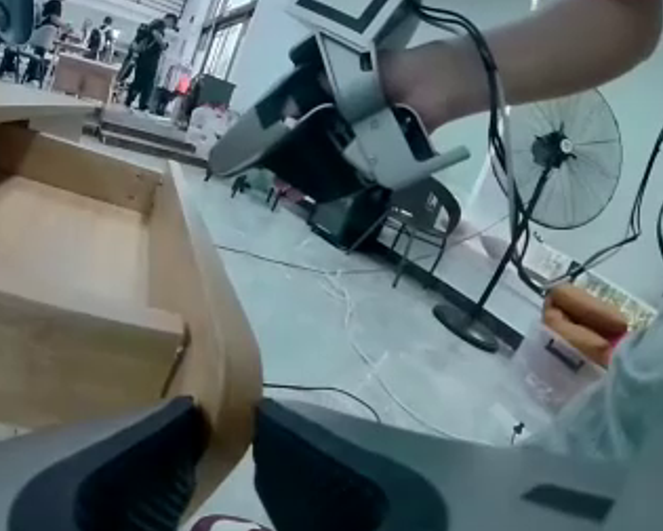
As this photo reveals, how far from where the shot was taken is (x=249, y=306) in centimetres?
97.1

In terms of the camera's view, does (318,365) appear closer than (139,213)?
No

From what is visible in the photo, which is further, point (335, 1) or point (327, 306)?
point (327, 306)

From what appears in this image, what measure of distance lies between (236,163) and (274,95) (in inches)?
2.40

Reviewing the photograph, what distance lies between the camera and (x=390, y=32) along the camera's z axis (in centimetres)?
20.1

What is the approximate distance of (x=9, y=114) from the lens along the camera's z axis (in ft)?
0.553

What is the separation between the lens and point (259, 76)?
380.9 cm

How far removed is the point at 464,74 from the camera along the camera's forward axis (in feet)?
0.678

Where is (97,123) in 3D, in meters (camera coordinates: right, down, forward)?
(-2.275, -1.477, 2.427)

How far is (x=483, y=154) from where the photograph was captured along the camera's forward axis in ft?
7.512

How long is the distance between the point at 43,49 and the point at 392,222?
400.0cm

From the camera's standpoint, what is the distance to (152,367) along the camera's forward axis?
0.110 metres

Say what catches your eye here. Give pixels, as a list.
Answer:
- thin wooden panel (219, 342)

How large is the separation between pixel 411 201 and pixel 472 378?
1.264 meters

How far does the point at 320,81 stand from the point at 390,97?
0.162 ft

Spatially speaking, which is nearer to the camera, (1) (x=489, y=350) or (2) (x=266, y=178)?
(1) (x=489, y=350)

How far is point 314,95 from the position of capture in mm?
211

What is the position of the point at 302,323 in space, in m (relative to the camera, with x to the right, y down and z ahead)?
(-0.093, 0.193, 1.058)
